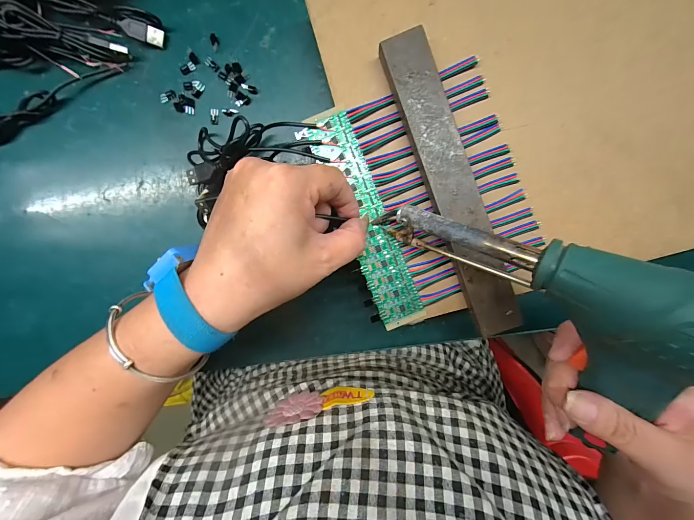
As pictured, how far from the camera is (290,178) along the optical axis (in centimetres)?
16.2

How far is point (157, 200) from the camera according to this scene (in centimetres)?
28.0

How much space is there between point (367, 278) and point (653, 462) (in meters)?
0.179

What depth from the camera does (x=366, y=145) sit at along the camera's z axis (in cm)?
23.0

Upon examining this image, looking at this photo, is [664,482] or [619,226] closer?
[664,482]

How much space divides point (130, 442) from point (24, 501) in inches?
2.34

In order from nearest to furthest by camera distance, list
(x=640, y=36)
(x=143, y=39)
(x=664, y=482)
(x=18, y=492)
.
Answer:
(x=664, y=482)
(x=18, y=492)
(x=640, y=36)
(x=143, y=39)

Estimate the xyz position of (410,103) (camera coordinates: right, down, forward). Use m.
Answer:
(0.042, -0.104, 0.209)

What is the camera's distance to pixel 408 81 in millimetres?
209

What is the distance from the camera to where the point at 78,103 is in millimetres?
277

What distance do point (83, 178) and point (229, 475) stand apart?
0.280 m

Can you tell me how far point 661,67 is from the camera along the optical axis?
0.218 metres

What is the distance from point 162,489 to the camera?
170 millimetres

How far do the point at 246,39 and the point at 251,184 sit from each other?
18.1 centimetres

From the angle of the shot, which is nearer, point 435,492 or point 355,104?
point 435,492

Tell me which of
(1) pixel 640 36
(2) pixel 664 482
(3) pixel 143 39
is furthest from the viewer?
(3) pixel 143 39

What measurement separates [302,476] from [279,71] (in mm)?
294

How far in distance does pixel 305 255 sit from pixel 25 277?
300mm

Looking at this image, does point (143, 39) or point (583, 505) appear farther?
point (143, 39)

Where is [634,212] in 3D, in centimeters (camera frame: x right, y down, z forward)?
(20.5, -3.4, 22.5)

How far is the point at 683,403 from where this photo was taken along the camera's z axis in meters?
0.162

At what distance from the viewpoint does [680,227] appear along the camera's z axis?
22.2 cm

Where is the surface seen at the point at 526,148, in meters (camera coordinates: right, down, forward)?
(0.127, -0.079, 0.223)
